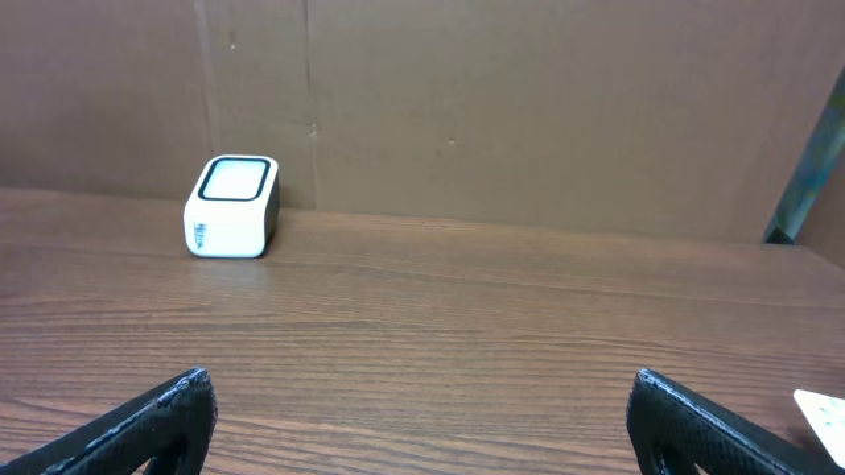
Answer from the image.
In the wrist camera view, aligning the jaws with the white packet at x=821, y=409 takes a move of 11.0 inches to the right and 6.4 inches down.
